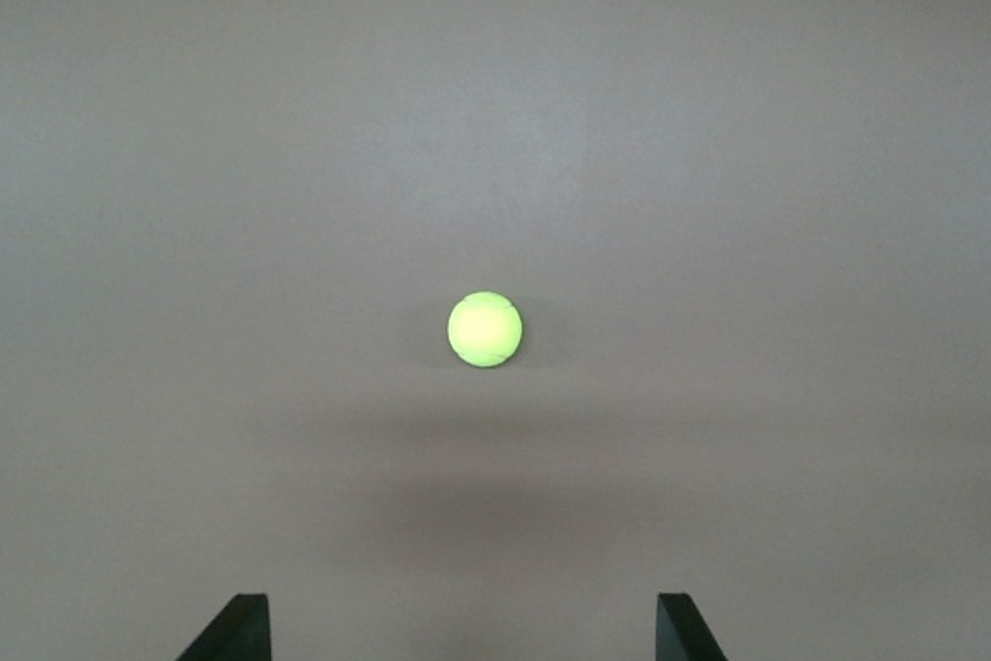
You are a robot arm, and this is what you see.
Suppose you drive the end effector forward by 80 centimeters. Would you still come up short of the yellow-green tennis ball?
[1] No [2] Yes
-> [1] No
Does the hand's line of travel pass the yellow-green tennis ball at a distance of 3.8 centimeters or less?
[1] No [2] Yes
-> [1] No
